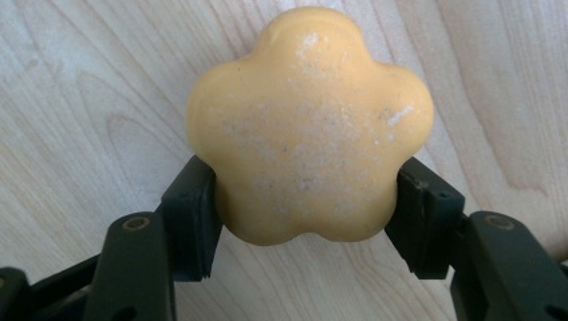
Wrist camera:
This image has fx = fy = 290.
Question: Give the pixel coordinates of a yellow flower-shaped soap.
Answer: (308, 123)

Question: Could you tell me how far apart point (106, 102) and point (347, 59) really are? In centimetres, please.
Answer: 8

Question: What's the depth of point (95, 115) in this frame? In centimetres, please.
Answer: 9

